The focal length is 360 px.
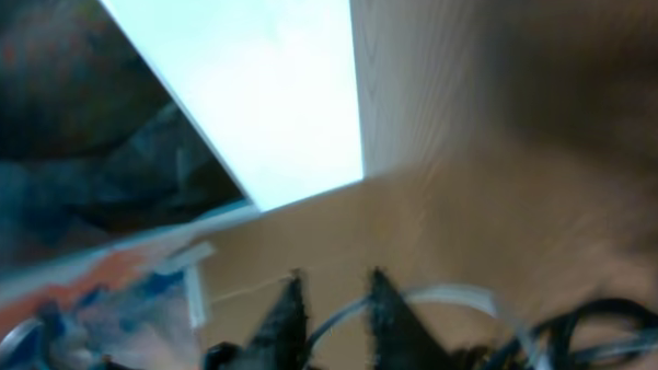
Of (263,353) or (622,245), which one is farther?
(622,245)

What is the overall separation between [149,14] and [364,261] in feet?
2.620

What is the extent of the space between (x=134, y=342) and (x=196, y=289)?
0.218 m

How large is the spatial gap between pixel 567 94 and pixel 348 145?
2.484ft

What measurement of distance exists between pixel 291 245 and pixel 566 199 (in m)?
0.915

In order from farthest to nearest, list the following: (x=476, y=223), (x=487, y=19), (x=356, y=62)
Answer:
(x=356, y=62) → (x=476, y=223) → (x=487, y=19)

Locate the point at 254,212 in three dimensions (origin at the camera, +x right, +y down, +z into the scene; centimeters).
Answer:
(-23.5, 8.8, 112.4)

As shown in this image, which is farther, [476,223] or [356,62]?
[356,62]

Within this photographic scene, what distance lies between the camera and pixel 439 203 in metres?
0.478

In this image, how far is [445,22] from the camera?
303mm

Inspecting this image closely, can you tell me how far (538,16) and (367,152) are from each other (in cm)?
71.2

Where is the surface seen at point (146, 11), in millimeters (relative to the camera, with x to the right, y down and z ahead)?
(-269, -255, 513)

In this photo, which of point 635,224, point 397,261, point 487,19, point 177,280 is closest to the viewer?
point 635,224

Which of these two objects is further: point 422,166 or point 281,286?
point 281,286

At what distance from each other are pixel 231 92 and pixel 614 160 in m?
0.629

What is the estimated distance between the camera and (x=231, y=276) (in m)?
1.058

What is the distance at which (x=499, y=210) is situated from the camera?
0.321 meters

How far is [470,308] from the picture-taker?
50.0cm

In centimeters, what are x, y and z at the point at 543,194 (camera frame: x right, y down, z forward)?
(15.0, 0.6, 24.7)

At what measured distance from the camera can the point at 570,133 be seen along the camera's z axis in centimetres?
20.3

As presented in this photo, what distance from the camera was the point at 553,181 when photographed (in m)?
0.234

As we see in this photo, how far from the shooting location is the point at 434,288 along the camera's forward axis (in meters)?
0.682

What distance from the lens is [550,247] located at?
0.261 metres
